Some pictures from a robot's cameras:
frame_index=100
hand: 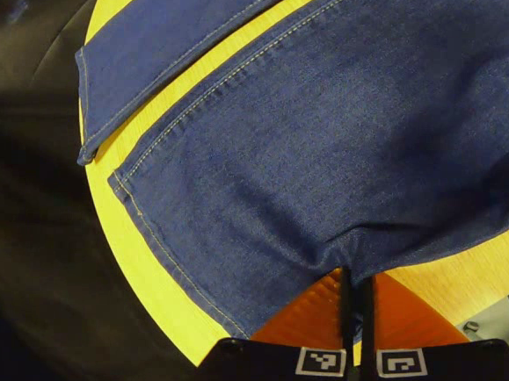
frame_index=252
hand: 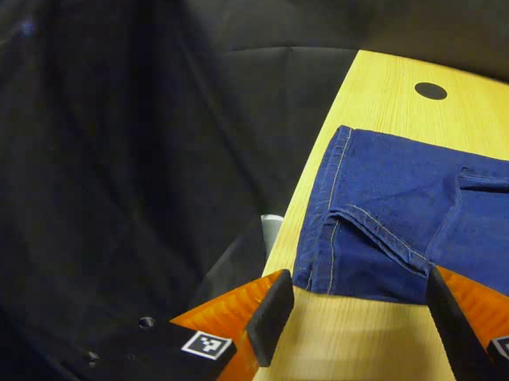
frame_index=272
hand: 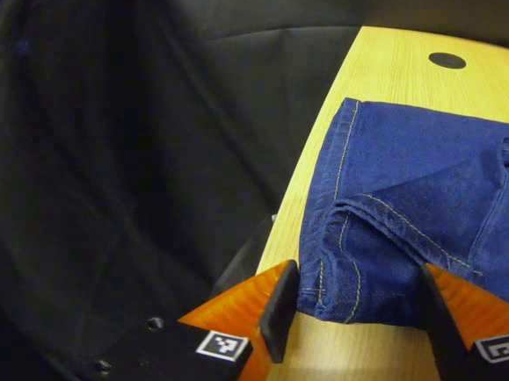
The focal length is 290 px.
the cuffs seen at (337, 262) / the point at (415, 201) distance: 6.6 cm.
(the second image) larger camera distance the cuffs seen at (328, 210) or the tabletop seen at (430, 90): The tabletop.
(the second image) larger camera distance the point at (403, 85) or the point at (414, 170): The point at (403, 85).
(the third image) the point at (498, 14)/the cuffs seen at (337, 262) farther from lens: The point at (498, 14).
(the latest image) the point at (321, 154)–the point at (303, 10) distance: 37.5 cm.
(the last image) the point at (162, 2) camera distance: 39.6 cm.
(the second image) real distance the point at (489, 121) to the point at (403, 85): 15.6 cm.
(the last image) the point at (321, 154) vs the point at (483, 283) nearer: The point at (483, 283).
